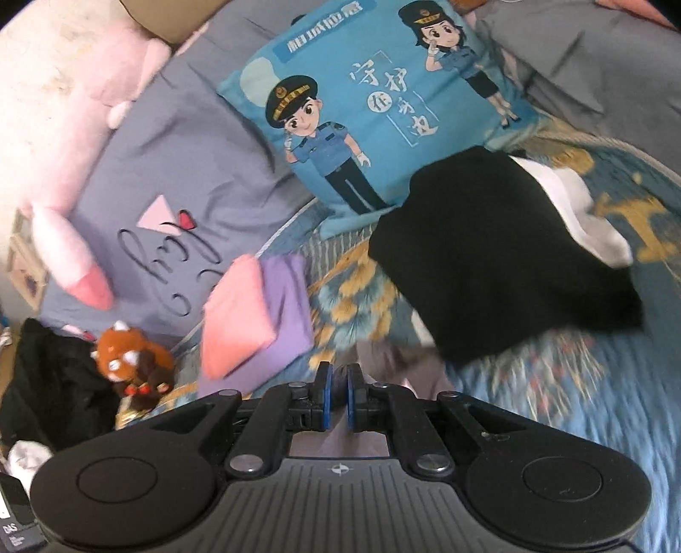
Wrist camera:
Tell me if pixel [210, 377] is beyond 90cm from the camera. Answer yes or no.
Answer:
No
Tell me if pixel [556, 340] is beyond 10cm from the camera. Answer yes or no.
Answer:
Yes
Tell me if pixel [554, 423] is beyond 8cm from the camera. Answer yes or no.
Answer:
Yes
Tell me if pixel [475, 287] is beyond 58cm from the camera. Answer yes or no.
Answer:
No
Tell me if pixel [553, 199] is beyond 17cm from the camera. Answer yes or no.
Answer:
Yes
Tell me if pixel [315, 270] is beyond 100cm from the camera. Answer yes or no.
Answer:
No
